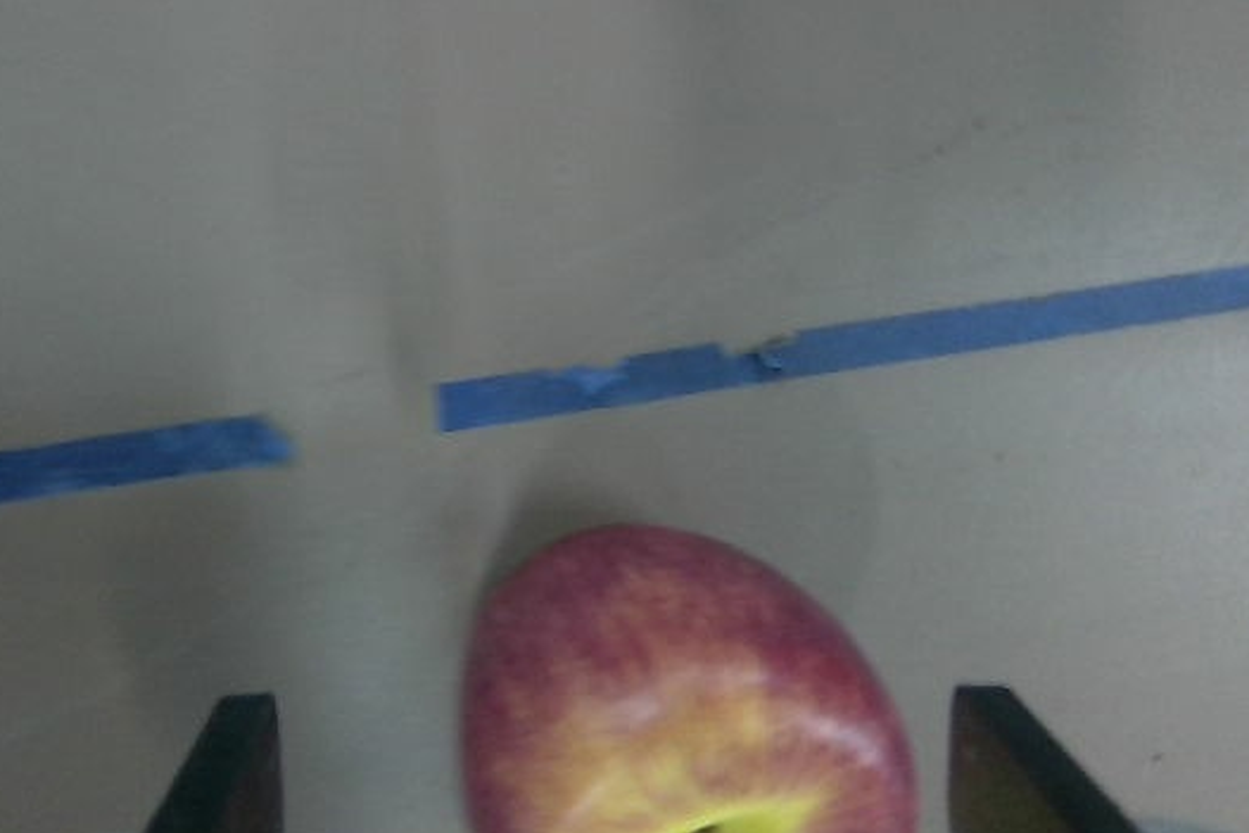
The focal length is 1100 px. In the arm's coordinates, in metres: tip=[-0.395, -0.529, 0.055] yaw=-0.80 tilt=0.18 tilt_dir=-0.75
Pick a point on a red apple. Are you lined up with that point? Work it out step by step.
Red apple: at (675, 725)
Going straight down, the gripper lands at: (589, 681)
Error right in the image: about 0.013 m
Error up in the image: about -0.005 m
Image right, in the arm's axes = (cos(yaw), sin(yaw)) = (cos(-0.80), sin(-0.80)) = (0.697, -0.717)
Image up, in the arm's axes = (-sin(yaw), cos(yaw)) = (0.717, 0.697)
Move = error right * image right + error up * image up = 0.013 * (0.697, -0.717) + (-0.005) * (0.717, 0.697) = (0.005, -0.013) m
Target = tip + move = (-0.395, -0.529) + (0.005, -0.013) = (-0.390, -0.542) m
Distance to move = sqrt(0.005^2 + (-0.013)^2) = 0.014 m
Lined up (within 0.02 m)? 0.014 < 0.02, so yes
